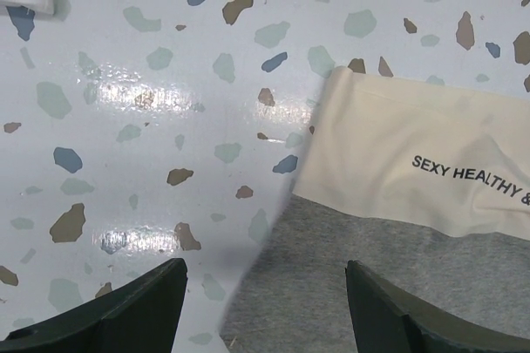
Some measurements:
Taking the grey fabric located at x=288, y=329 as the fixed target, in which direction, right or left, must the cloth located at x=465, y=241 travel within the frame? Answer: Left.
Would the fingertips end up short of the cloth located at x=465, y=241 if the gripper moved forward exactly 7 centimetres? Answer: No.
